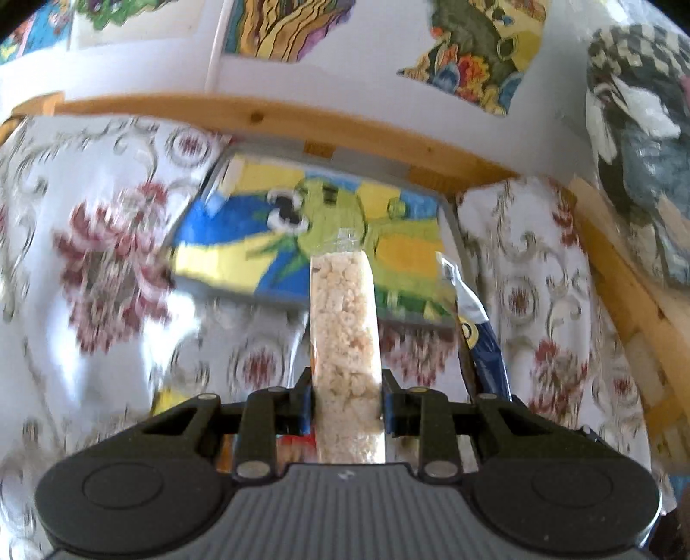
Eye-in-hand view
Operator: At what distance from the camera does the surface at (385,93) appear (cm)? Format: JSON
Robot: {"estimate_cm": 47.3}
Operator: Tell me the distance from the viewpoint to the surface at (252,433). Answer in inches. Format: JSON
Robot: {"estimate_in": 2.9}
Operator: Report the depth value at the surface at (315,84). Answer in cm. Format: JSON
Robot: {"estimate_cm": 44.7}
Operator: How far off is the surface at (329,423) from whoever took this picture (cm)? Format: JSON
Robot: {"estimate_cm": 11.8}
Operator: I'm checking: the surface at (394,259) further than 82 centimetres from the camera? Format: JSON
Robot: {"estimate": false}
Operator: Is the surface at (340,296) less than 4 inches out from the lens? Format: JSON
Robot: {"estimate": false}
